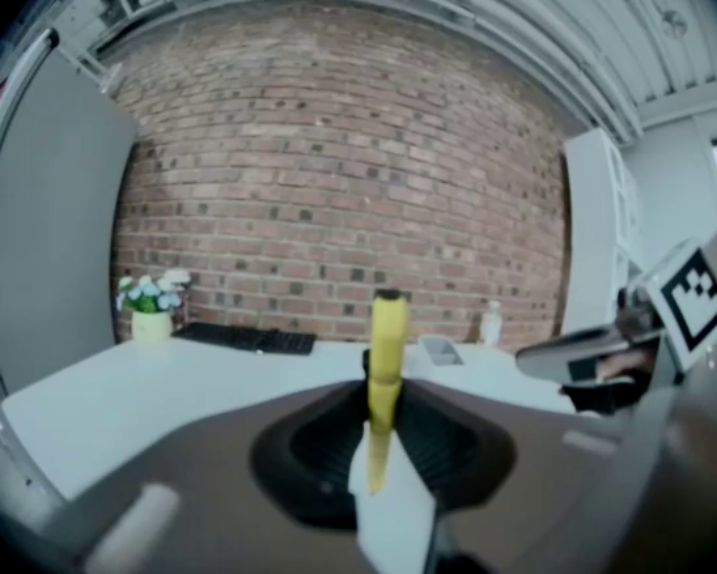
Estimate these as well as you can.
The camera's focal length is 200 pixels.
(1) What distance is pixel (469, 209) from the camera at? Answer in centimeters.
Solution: 64.8 centimeters.
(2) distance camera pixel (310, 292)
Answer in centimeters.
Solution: 61.1 centimeters.
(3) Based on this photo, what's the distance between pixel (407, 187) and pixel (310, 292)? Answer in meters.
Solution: 0.472 meters.
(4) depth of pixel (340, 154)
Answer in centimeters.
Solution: 57.1 centimeters.
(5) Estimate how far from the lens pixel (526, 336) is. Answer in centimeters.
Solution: 75.9 centimeters.
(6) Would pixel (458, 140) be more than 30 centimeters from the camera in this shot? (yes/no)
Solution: Yes.
